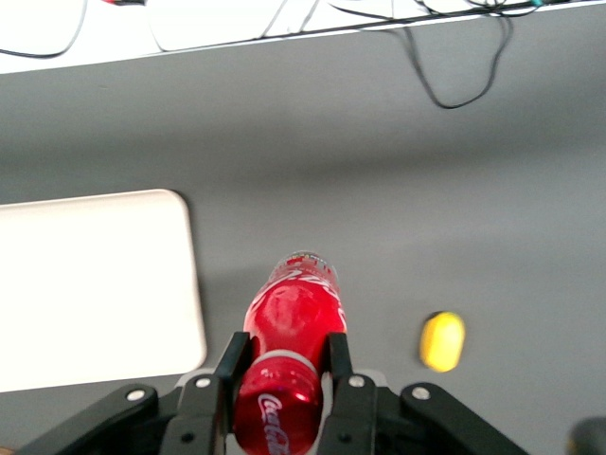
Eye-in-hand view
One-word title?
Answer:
Grasp
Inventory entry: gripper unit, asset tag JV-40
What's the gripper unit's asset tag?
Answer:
The gripper unit's asset tag is JV-40.
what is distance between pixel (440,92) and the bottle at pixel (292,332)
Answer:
0.472 m
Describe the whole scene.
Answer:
A black two-jaw gripper holds a red Coca-Cola bottle above a gray surface. A pale rounded panel lies to the left and a small yellow object sits to the right. Dark cables run along the bright area at the top.
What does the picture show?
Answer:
A black gripper holds a red Coca-Cola bottle over a gray surface.
